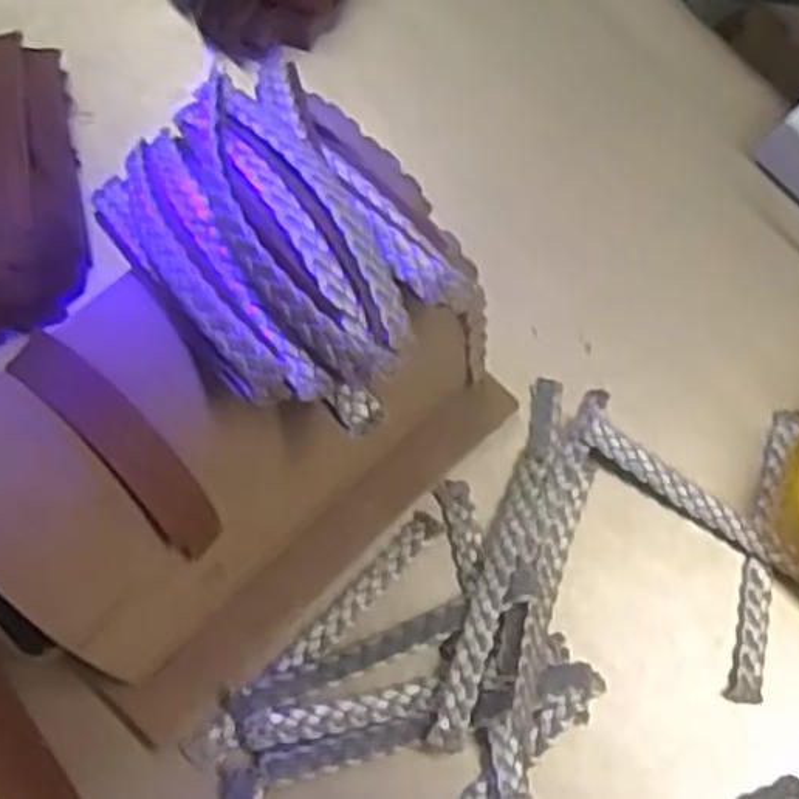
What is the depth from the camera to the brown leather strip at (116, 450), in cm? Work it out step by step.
Edges: (29, 342), (214, 542)
True size parallel to the image plane ~ 9.3 cm
Size in pixels = sqrt((214 - 29)**2 + (542 - 342)**2) = 272 px
Focal length ~ 1040 px
Distance from the camera = focal length * true size / size in pixels = 1040 * 9.3 / 272 = 35.6 cm
